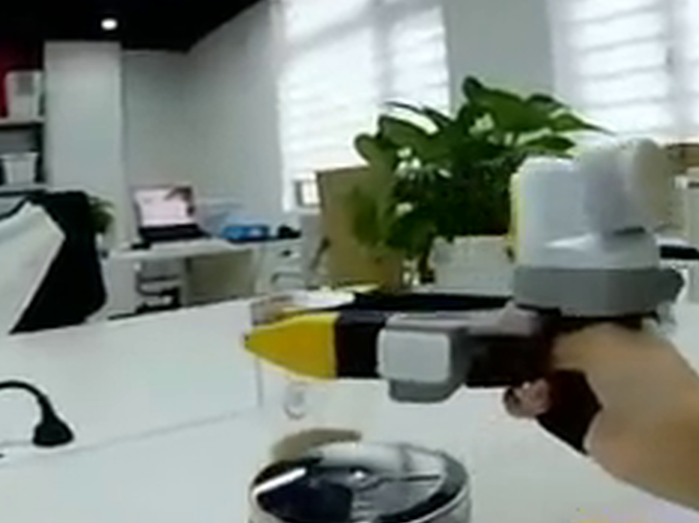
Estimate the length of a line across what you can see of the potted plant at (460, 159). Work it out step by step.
Physical size ≈ 29.0 cm
Edges: (407, 260), (497, 92)
Size in pixels = sqrt((497 - 407)^2 + (260 - 92)^2) = 191 px
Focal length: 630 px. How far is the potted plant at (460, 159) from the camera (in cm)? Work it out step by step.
Depth = focal length * physical size / size in pixels = 630 * 29.0 / 191 = 95.7 cm
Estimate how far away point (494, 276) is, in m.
0.873
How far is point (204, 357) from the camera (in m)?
0.812
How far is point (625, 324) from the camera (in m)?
0.237
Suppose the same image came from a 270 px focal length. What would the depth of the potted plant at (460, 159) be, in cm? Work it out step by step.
Depth = focal length * physical size / size in pixels = 270 * 29.0 / 191 = 41.0 cm
